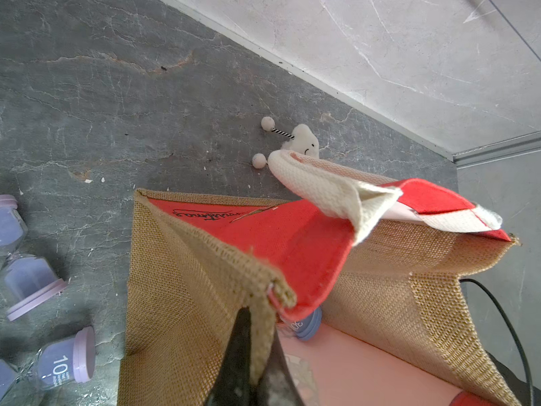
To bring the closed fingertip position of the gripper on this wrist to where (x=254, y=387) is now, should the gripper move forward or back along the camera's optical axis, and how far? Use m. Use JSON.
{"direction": "back", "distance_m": 0.031}

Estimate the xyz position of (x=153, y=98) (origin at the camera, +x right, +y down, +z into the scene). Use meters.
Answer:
(-0.159, -0.132, 0.291)

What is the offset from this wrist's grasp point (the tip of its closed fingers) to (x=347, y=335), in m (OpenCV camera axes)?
(0.090, 0.089, 0.164)

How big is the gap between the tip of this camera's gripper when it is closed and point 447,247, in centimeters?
15.6

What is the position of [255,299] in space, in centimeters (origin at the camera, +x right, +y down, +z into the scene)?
(-0.6, 3.2, 8.1)

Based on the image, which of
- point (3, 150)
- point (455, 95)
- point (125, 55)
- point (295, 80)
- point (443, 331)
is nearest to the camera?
point (443, 331)

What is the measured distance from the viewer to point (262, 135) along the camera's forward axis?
1.214ft

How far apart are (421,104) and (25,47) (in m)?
0.671

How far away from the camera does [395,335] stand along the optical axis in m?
0.206

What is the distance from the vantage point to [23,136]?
222 millimetres

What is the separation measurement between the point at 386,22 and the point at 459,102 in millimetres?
273

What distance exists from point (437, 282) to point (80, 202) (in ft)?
1.122

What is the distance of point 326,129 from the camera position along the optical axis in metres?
0.445

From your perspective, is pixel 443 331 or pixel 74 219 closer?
pixel 443 331

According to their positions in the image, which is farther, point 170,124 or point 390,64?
point 390,64

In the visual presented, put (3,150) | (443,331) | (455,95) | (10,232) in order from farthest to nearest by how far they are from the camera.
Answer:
(455,95)
(3,150)
(10,232)
(443,331)

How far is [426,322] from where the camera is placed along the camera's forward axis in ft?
0.581

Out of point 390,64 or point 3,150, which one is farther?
point 390,64

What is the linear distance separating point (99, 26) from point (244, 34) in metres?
0.212

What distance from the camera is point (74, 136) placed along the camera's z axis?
24.4 centimetres

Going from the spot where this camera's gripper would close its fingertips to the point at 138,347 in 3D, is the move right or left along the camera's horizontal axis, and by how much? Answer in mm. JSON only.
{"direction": "left", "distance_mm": 131}

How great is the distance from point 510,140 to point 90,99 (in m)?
0.885

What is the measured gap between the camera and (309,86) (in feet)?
1.439

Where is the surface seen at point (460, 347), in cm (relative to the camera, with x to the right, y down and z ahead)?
(12.7, 9.1, 16.6)

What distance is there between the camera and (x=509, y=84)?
45.2 centimetres

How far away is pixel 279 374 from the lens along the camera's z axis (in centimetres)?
6.6

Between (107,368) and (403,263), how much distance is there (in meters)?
0.311
